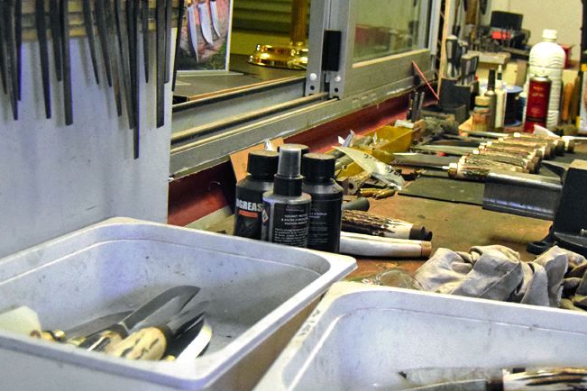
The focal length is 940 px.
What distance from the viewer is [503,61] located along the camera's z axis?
3.45m

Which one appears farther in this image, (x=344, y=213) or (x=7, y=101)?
(x=344, y=213)

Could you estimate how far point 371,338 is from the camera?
3.46 ft

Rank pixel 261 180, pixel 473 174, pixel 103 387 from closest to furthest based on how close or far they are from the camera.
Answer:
pixel 103 387 → pixel 261 180 → pixel 473 174

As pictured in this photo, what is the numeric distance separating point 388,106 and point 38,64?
2.09m

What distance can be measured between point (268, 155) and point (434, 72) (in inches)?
85.5

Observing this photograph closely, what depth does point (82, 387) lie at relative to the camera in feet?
2.90

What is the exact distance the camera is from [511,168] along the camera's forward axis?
7.41 ft

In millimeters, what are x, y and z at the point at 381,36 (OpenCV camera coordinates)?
(267, -481, 2823)

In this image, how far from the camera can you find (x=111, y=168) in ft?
4.21

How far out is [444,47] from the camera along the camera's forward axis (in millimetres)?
3453

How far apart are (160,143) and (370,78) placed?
1.28 meters

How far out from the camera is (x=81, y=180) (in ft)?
4.00

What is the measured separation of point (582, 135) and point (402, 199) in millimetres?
1244

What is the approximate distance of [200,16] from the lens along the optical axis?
76.3 inches

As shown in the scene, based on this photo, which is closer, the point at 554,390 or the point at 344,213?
the point at 554,390

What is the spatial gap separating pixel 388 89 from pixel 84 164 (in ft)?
5.64

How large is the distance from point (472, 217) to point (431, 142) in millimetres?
762

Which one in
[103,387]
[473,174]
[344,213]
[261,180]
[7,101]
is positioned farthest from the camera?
[473,174]

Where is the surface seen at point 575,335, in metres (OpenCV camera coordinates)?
(0.31, 0.15, 1.02)

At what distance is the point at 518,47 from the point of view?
12.0ft

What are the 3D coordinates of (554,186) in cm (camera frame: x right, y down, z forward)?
(54, -2, 191)

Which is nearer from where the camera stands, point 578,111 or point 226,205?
point 226,205
